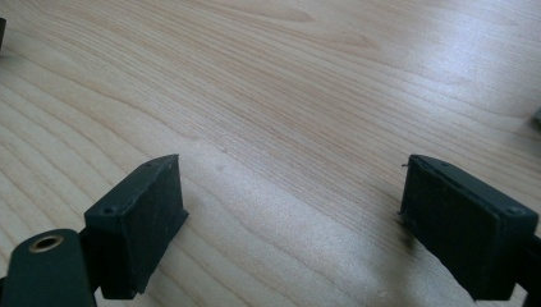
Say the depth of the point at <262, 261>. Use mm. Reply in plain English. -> The point at <262, 261> sits 93 millimeters from the camera.
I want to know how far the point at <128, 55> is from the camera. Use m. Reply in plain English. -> Seen from the camera, the point at <128, 55> lies at a depth of 0.140 meters.
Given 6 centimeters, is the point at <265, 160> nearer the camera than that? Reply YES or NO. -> NO.
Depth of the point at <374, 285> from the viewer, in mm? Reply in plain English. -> The point at <374, 285> is at a depth of 89 millimeters.
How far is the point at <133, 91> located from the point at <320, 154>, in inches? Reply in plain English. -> The estimated distance from the point at <320, 154> to the point at <133, 91> is 3.5 inches.
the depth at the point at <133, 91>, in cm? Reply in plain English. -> The point at <133, 91> appears at a camera distance of 12.8 centimeters.
